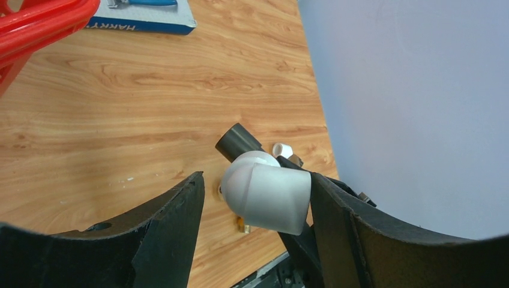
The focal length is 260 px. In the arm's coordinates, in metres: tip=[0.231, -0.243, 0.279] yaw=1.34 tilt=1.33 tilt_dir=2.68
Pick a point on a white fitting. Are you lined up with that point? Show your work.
White fitting: pixel (266, 189)
Spot straight below the gripper: (256, 176)
Gap right in the picture ≈ -0.003 m
Gap up in the picture ≈ -0.009 m
Picture right, in the arm's axes = (cos(yaw), sin(yaw)) = (cos(1.34), sin(1.34)) = (0.229, 0.973)
Picture up, in the arm's axes = (-sin(yaw), cos(yaw)) = (-0.973, 0.229)
Move = gap right × picture right + gap up × picture up = -0.003 × (0.229, 0.973) + (-0.009) × (-0.973, 0.229) = (0.008, -0.005) m
New position = tip + move = (0.231, -0.243) + (0.008, -0.005) = (0.239, -0.248) m
Length of the move = √(0.008² + (-0.005)²) = 0.009 m
Lined up (within 0.02 m)? 0.009 < 0.02, so yes
